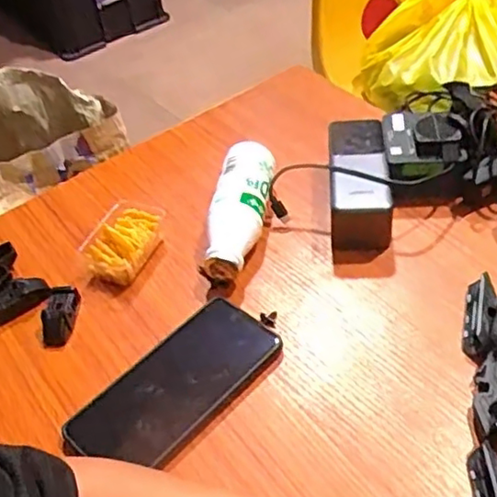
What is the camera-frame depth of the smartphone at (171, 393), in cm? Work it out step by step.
Edge pixels: (82, 456), (251, 316)
True size across the view ≈ 16.4 cm
Size in pixels = √((251 - 82)² + (456 - 316)²) = 219 px
Focal length ≈ 630 px
Depth = focal length · true size / size in pixels = 630 · 16.4 / 219 = 47.2 cm
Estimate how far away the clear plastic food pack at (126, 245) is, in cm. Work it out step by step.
Edge pixels: (147, 206), (98, 280)
True size across the view ≈ 7.9 cm
Size in pixels = √((147 - 98)² + (280 - 206)²) = 89 px
Depth = focal length · true size / size in pixels = 630 · 7.9 / 89 = 55.9 cm
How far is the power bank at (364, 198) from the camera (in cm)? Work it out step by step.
Edge pixels: (358, 120), (363, 254)
True size across the view ≈ 12.4 cm
Size in pixels = √((363 - 358)² + (254 - 120)²) = 134 px
Depth = focal length · true size / size in pixels = 630 · 12.4 / 134 = 58.3 cm
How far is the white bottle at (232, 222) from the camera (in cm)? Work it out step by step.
Edge pixels: (256, 141), (216, 285)
True size across the view ≈ 13.4 cm
Size in pixels = √((256 - 216)² + (285 - 141)²) = 149 px
Depth = focal length · true size / size in pixels = 630 · 13.4 / 149 = 56.7 cm
